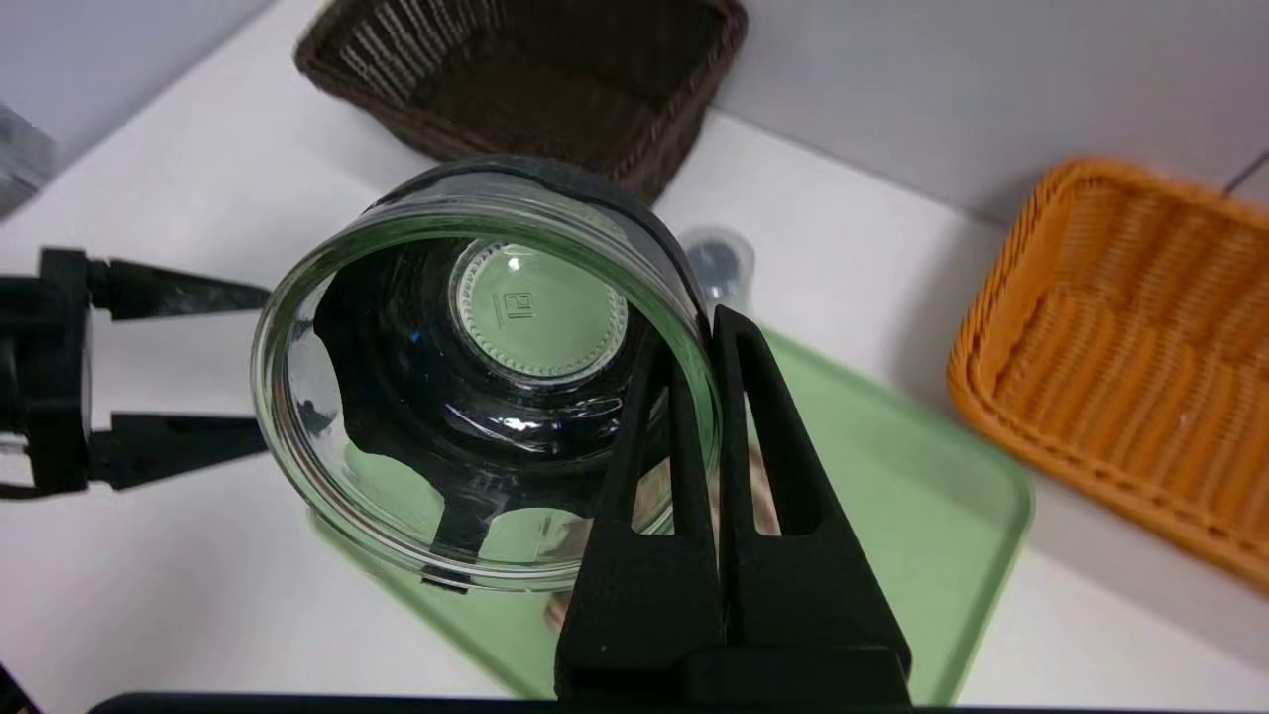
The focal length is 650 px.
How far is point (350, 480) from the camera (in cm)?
11.2
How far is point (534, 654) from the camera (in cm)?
36.3
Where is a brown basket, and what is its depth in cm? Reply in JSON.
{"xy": [570, 80], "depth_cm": 55.6}
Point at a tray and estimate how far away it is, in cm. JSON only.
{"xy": [932, 489], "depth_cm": 38.3}
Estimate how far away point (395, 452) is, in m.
0.117
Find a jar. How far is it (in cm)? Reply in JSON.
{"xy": [456, 323], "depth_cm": 12.1}
